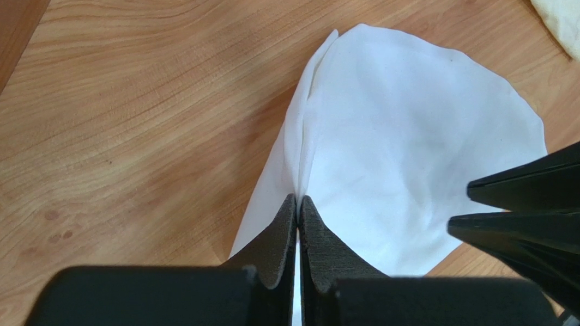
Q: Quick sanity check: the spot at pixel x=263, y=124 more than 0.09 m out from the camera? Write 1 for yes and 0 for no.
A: 1
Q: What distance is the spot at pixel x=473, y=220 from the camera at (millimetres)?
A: 173 mm
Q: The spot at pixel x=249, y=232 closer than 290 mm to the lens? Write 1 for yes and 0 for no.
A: 1
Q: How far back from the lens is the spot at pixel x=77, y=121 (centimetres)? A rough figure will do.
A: 17 cm
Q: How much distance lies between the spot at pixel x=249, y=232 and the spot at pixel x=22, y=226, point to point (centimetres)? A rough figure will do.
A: 10 cm
